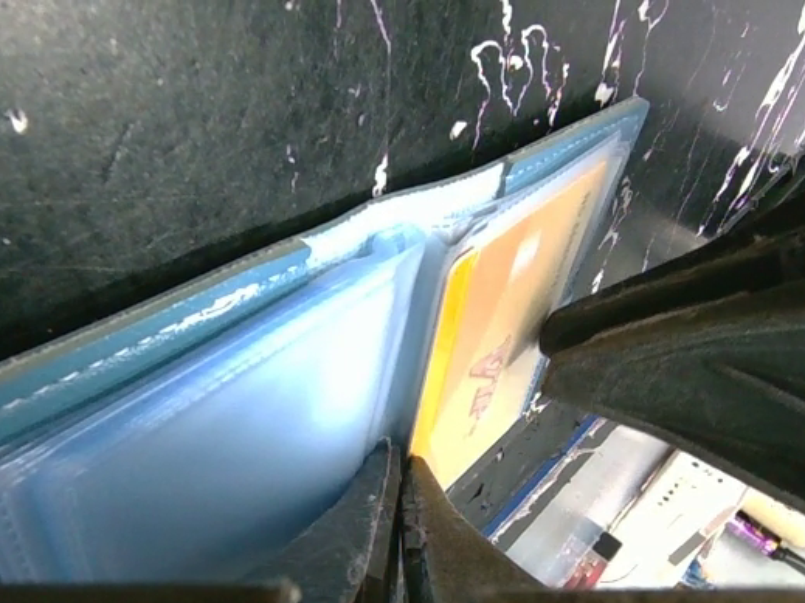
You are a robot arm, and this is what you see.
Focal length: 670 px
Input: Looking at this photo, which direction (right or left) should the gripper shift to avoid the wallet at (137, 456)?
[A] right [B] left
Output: A
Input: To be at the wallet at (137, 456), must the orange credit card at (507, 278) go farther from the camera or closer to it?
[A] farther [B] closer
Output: B
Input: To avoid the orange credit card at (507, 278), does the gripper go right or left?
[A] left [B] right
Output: A
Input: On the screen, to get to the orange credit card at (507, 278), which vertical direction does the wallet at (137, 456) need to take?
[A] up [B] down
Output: A
